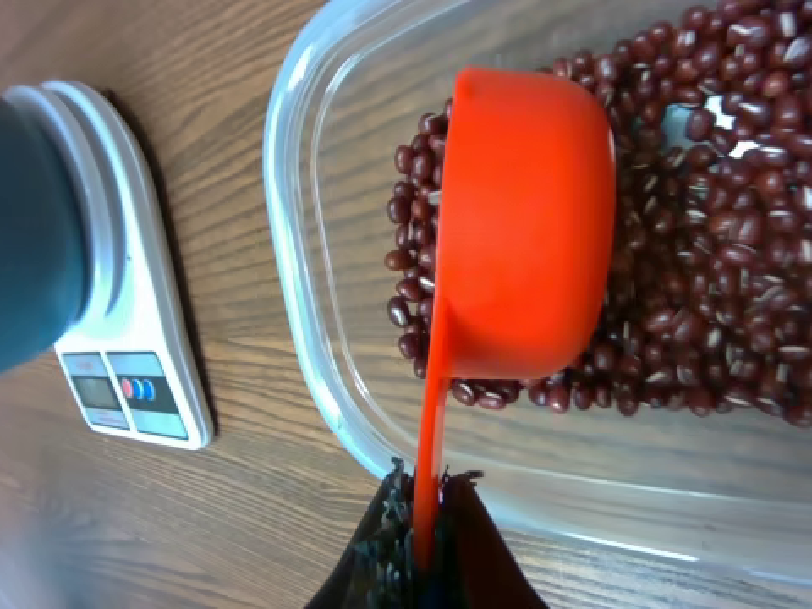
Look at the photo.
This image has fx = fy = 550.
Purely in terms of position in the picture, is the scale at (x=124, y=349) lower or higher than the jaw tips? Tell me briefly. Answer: The scale at (x=124, y=349) is higher in the picture.
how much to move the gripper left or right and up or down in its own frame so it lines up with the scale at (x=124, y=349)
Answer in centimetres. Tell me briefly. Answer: It's 18.9cm left and 8.9cm down.
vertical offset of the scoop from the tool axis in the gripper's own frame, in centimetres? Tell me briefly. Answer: Go 4.5cm up.
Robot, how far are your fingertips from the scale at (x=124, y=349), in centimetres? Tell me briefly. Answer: Something like 29.6cm.
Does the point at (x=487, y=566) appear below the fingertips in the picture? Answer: Yes.
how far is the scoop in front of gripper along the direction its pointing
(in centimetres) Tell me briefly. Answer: About 2.1cm.
